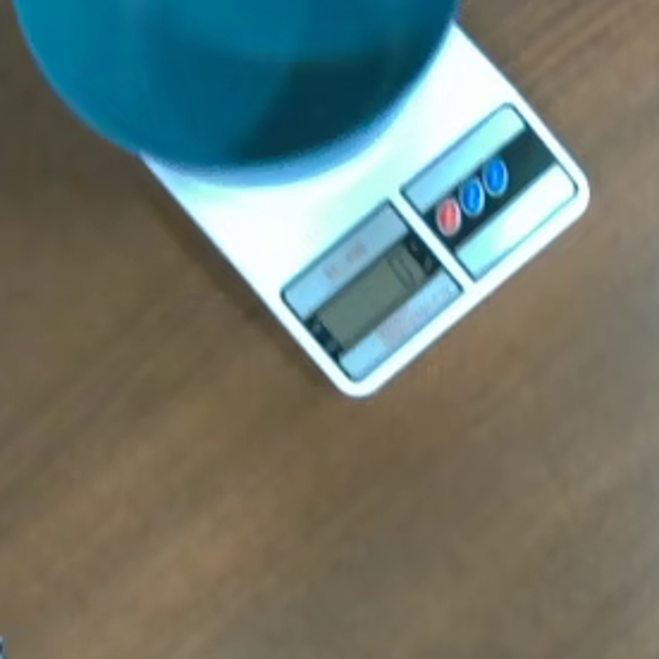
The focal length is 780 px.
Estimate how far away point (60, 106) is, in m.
0.385
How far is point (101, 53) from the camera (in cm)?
32.1
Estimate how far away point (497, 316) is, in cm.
37.7
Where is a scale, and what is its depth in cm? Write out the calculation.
Position in the image: (371, 247)
Opposite edges: (252, 285), (499, 74)
Span in pixels = √((499 − 252)² + (285 − 74)²) = 325 px
True span ≈ 15.2 cm
Depth = focal length × true span / span in pixels = 780 × 15.2 / 325 = 36.5 cm
